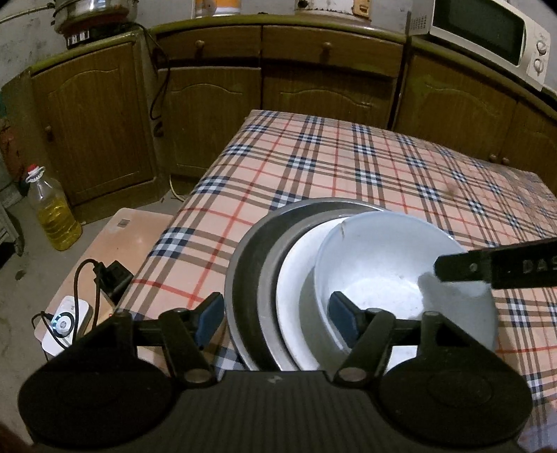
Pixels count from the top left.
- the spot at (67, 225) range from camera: 31 inches
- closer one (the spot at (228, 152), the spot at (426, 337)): the spot at (426, 337)
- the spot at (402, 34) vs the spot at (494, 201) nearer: the spot at (494, 201)
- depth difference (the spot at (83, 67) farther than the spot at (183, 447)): 20 inches
